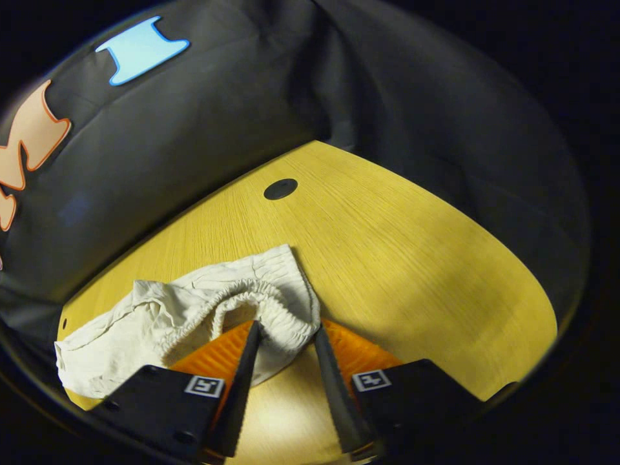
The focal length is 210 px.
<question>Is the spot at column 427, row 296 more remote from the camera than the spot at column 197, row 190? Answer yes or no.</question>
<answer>No</answer>
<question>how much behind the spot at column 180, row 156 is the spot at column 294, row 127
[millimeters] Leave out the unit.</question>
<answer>75</answer>
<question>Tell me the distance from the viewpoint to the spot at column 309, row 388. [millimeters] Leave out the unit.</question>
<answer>105</answer>
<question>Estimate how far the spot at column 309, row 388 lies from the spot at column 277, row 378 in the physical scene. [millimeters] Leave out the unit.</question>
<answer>26</answer>
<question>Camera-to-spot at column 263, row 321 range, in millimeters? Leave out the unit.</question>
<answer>128</answer>
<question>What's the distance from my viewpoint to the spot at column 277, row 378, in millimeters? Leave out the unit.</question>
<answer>115</answer>
